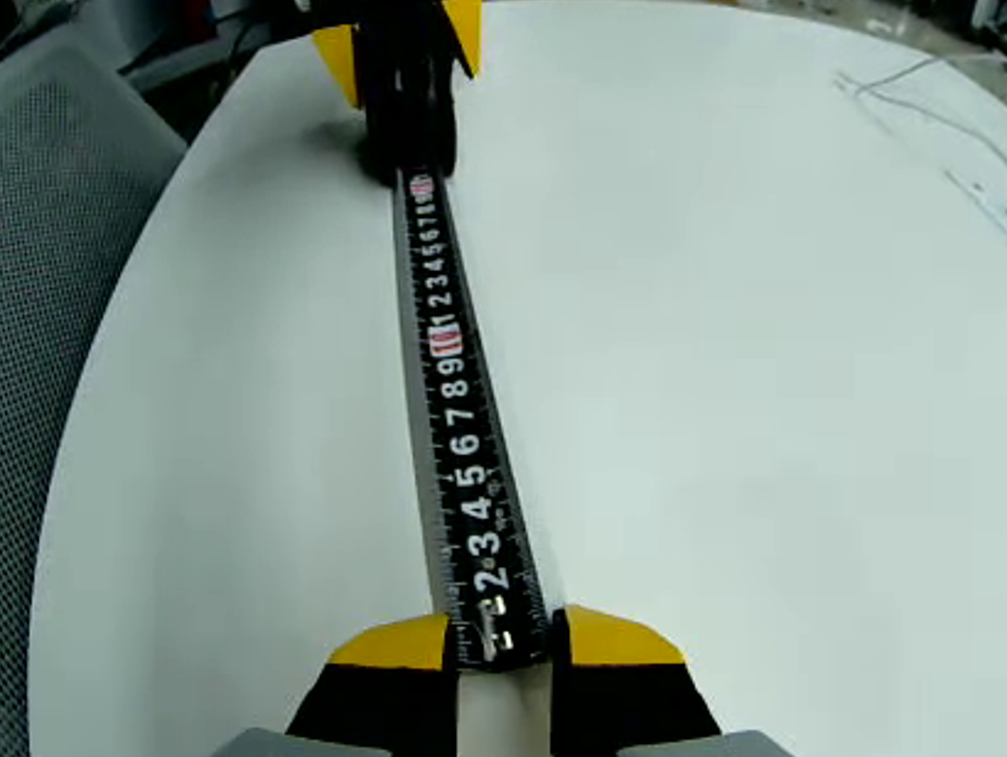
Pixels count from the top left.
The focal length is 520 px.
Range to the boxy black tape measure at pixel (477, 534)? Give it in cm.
13.3 cm
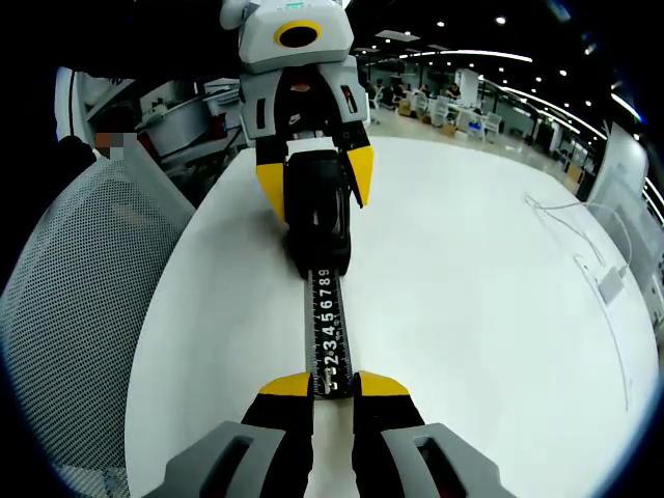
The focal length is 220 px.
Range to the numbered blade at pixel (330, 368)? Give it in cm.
11.8 cm
